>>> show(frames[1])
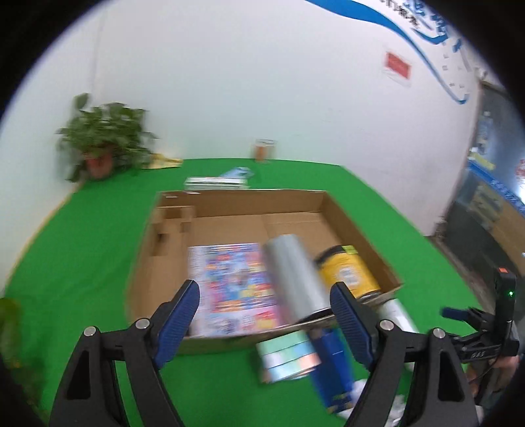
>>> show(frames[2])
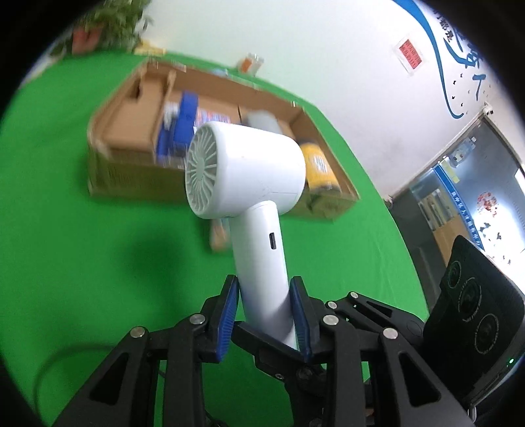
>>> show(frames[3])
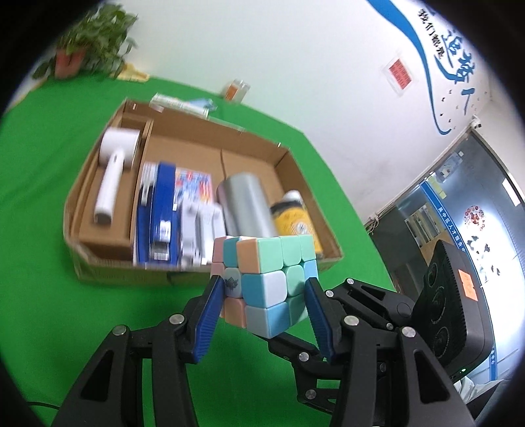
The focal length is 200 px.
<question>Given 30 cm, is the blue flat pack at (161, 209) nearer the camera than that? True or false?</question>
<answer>True.</answer>
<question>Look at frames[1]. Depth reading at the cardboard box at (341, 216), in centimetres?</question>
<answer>47.6 cm from the camera.</answer>
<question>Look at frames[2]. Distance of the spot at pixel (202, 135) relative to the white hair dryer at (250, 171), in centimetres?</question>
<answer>Around 3.6 cm.</answer>
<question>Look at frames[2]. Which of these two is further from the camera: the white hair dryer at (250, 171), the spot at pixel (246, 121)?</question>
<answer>It would be the spot at pixel (246, 121).</answer>
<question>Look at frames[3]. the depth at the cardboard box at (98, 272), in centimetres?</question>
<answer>Looks like 17.1 cm.</answer>
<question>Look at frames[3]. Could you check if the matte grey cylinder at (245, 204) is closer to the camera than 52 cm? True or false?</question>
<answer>True.</answer>
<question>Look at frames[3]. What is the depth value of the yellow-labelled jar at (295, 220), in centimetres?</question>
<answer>34.2 cm.</answer>
